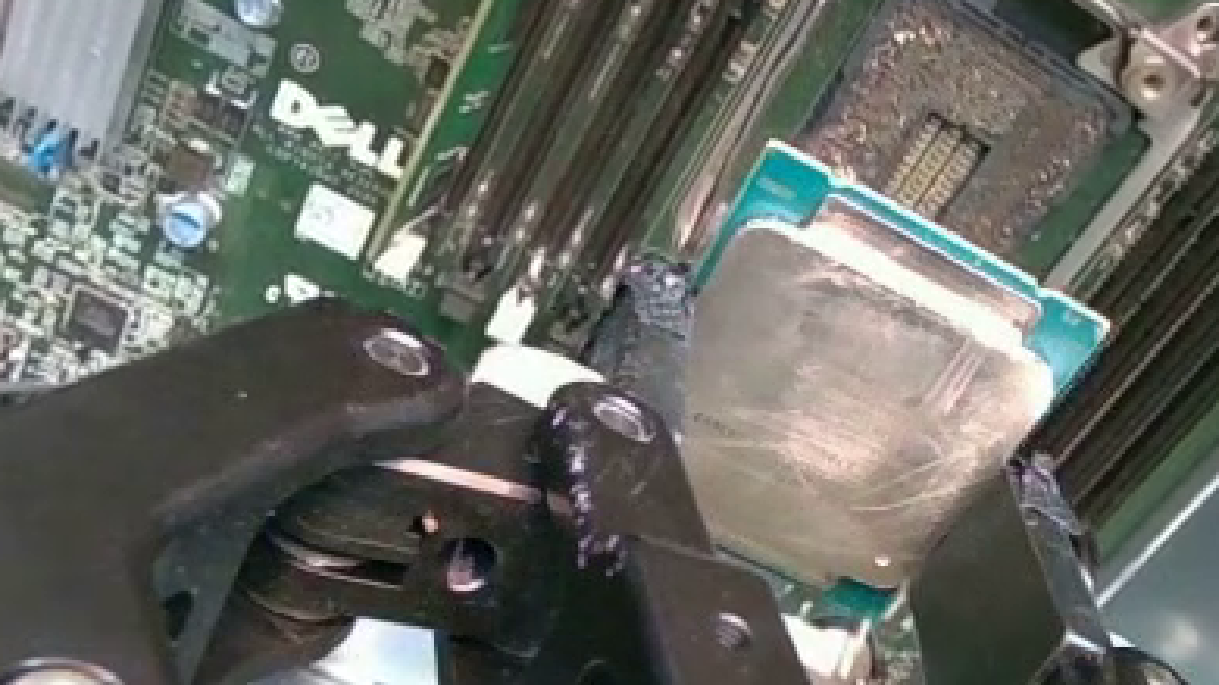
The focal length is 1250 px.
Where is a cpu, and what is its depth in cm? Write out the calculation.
Pixel: (861, 383)
Endpoints: (687, 307), (990, 471)
Size in pixels = sqrt((990 - 687)^2 + (471 - 307)^2) = 345 px
Actual size ≈ 4.2 cm
Distance = focal length * actual size / size in pixels = 1250 * 4.2 / 345 = 15.2 cm
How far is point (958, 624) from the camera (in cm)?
14.3
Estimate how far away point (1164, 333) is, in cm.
25.4
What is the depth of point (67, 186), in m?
0.239
